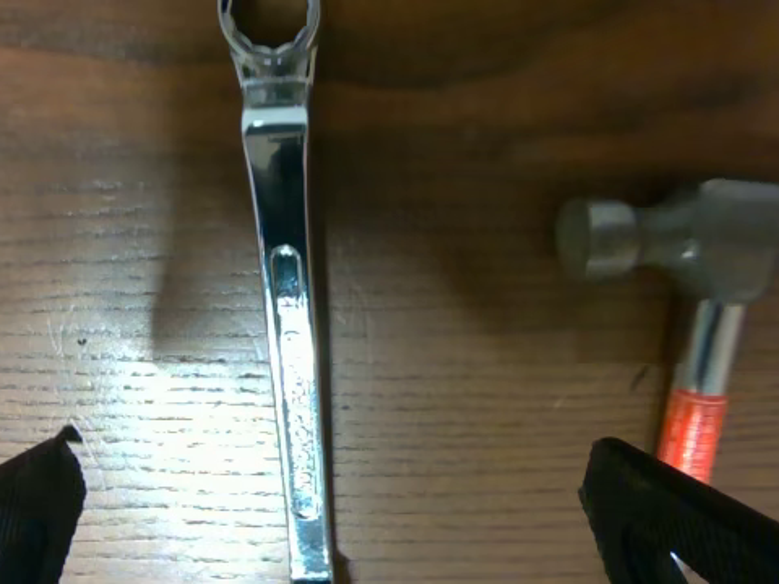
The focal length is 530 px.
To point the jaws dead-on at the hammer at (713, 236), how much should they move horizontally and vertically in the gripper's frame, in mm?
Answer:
Right 71 mm / up 40 mm.
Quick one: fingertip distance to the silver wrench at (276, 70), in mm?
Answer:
74 mm.
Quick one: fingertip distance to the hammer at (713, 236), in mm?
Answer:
84 mm.
